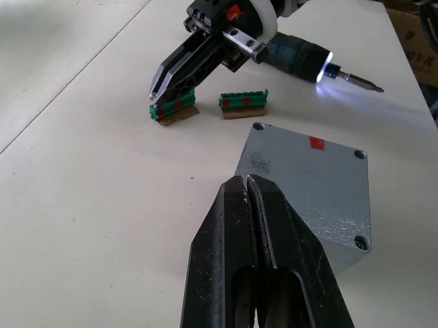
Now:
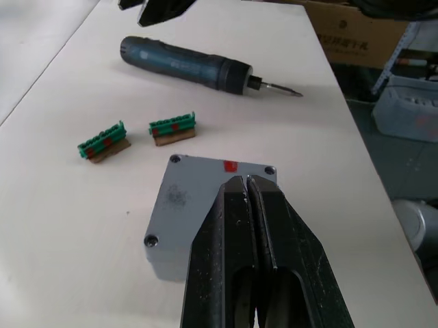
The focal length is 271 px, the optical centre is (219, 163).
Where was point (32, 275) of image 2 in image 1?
[94, 221]
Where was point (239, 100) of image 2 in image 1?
[311, 87]
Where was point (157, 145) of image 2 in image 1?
[225, 117]
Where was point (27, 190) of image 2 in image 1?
[94, 140]
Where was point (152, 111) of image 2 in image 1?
[222, 85]
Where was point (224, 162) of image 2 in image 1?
[310, 138]
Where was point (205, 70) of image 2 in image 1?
[282, 51]
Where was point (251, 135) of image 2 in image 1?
[323, 124]
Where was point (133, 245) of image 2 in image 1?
[194, 211]
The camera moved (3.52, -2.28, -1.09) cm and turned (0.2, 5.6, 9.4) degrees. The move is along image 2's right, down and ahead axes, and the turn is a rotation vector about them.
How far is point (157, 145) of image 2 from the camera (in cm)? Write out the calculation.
In image 1: (225, 117)
Lens distortion: small
With the camera's turn undone = (225, 117) rotated by (-0.2, -5.6, -9.4) degrees = (191, 120)
Shift in x = 191 − 157 = 34 px
Pixels from centre = 191 − 219 = -28 px
Depth = (focal length × move right − pixels from centre × move ahead) ÷ shift = (271 × 3.52 − (-28) × (-1.09)) ÷ 34 = (953.92 − 30.52) ÷ 34 = 923.4 ÷ 34 = 27.2 cm
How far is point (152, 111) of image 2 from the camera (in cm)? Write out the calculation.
In image 1: (222, 85)
Lens distortion: small
With the camera's turn undone = (222, 85) rotated by (-0.2, -5.6, -9.4) degrees = (183, 88)
Shift in x = 183 − 152 = 31 px
Pixels from centre = 183 − 219 = -36 px
Depth = (focal length × move right − pixels from centre × move ahead) ÷ shift = (271 × 3.52 − (-36) × (-1.09)) ÷ 31 = (953.92 − 39.24) ÷ 31 = 914.68 ÷ 31 = 29.5 cm
